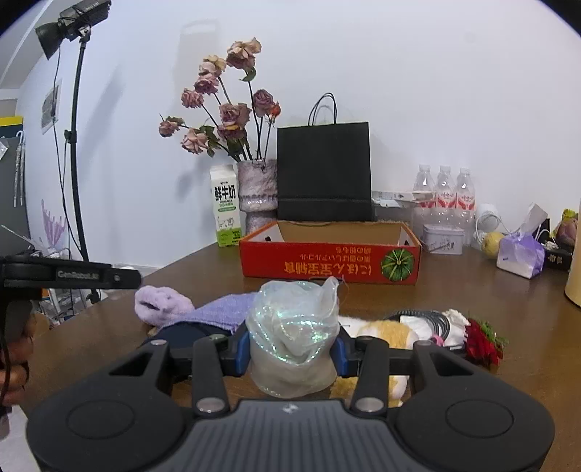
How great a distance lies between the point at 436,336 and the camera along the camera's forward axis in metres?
0.253

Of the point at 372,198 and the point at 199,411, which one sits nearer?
the point at 199,411

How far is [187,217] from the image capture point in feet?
3.181

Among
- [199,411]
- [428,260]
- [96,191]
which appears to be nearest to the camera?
[199,411]

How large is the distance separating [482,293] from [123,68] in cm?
156.9

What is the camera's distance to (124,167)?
3.273ft

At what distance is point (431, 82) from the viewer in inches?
22.88

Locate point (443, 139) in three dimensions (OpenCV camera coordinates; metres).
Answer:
(0.434, -0.351, 0.629)

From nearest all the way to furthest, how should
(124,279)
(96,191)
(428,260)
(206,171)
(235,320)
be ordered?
(124,279) < (235,320) < (428,260) < (206,171) < (96,191)

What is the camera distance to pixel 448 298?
379 mm

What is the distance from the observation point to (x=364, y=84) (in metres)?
0.648

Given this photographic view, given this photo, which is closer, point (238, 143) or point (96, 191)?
point (238, 143)

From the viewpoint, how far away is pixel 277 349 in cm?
10.8

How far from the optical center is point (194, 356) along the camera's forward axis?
8.1 cm

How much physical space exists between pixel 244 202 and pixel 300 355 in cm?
68.0

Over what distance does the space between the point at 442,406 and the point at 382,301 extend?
355 mm

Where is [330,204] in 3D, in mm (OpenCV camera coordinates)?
(99, -146, 681)

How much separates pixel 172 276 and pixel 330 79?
0.700m

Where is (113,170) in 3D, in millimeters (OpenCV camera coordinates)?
(-848, -430, 1023)

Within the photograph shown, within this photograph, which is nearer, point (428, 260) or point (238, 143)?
point (428, 260)

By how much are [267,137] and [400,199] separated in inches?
17.53

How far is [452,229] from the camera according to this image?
23.07 inches

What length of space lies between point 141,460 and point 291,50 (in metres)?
0.952
